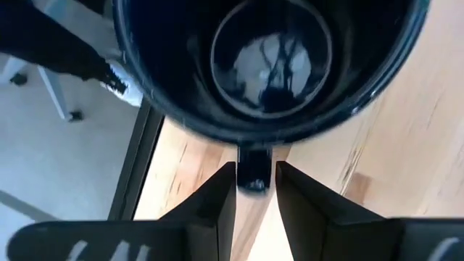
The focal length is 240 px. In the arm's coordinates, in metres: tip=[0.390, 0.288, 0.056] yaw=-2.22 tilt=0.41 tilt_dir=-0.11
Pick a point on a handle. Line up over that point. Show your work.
Handle: at (255, 159)
Spot straight below the gripper: (258, 171)
Offset right in the image ≈ -0.001 m
Offset up in the image ≈ 0.007 m
Image right, in the arm's axes = (cos(yaw), sin(yaw)) = (cos(-2.22), sin(-2.22)) = (-0.605, -0.797)
Image up, in the arm's axes = (-sin(yaw), cos(yaw)) = (0.797, -0.605)
Move = offset right × image right + offset up × image up = -0.001 × (-0.605, -0.797) + 0.007 × (0.797, -0.605) = (0.006, -0.003) m
New position = tip + move = (0.390, 0.288) + (0.006, -0.003) = (0.396, 0.285) m
Length of the move = √(0.006² + (-0.003)²) = 0.007 m
Lined up before the move (within 0.02 m)? 0.007 < 0.02, so yes
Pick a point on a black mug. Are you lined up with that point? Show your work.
Black mug: at (259, 69)
Spot straight below the gripper: (258, 171)
Offset right in the image ≈ -0.004 m
Offset up in the image ≈ 0.057 m
Image right, in the arm's axes = (cos(yaw), sin(yaw)) = (cos(-2.22), sin(-2.22)) = (-0.605, -0.797)
Image up, in the arm's axes = (-sin(yaw), cos(yaw)) = (0.797, -0.605)
Move = offset right × image right + offset up × image up = -0.004 × (-0.605, -0.797) + 0.057 × (0.797, -0.605) = (0.048, -0.031) m
New position = tip + move = (0.390, 0.288) + (0.048, -0.031) = (0.438, 0.257) m
Length of the move = √(0.048² + (-0.031)²) = 0.057 m
Lined up (within 0.02 m)? 0.057 ≥ 0.02, so no
